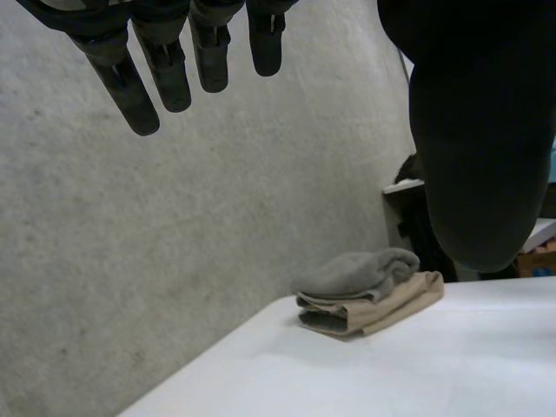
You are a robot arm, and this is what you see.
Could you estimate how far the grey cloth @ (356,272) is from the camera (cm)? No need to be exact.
The grey cloth @ (356,272) sits about 62 centimetres away.
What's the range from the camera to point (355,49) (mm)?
Close to 1904 millimetres.
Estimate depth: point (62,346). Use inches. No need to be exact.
About 23 inches from the camera.
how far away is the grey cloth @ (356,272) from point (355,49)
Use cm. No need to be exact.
roughly 166 centimetres
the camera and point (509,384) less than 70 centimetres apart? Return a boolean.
true
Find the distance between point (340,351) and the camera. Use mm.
About 583 millimetres.
